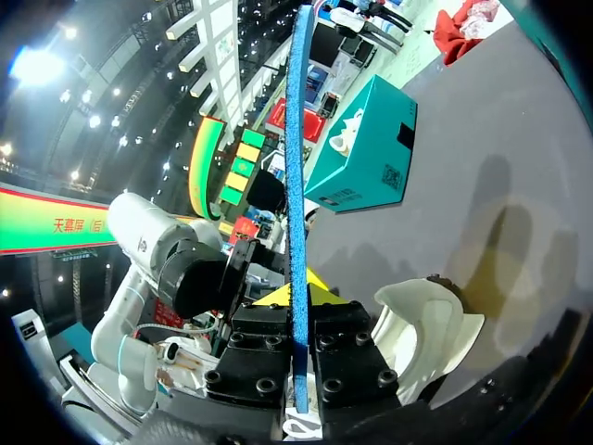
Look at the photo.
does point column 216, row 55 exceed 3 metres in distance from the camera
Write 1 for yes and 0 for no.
1

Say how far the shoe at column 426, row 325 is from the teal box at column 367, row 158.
0.303 metres

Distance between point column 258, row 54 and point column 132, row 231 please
9.834 metres

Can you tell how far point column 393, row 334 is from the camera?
0.163 metres

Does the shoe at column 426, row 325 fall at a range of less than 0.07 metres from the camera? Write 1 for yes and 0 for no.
0

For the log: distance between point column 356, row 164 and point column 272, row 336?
0.323 metres

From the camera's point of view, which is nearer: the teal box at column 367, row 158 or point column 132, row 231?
point column 132, row 231

